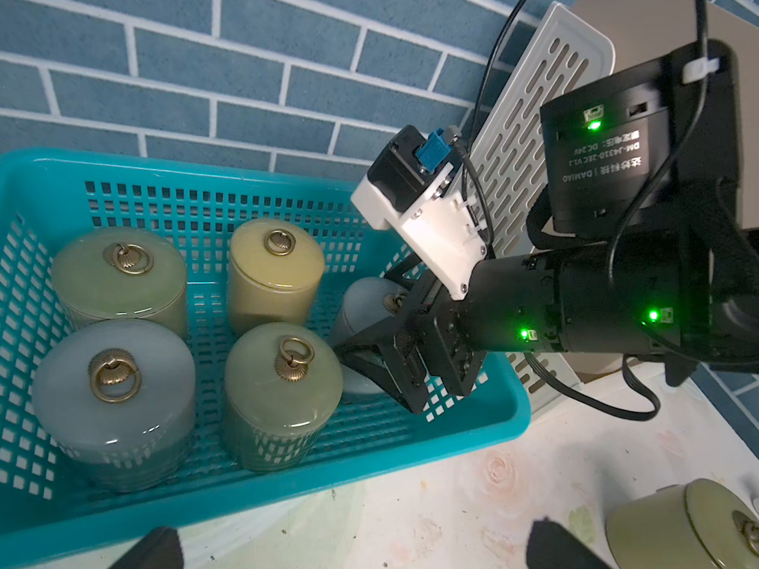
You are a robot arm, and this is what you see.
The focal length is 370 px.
> If a vertical line through the gripper splits the frame and I delete the piece holding the green canister at <282, 389>, is it the right or left piece that gets deleted?
left
> If someone wants the gripper to touch the green canister at <282, 389>, which way, left or right, should they move it in the camera's view?
left
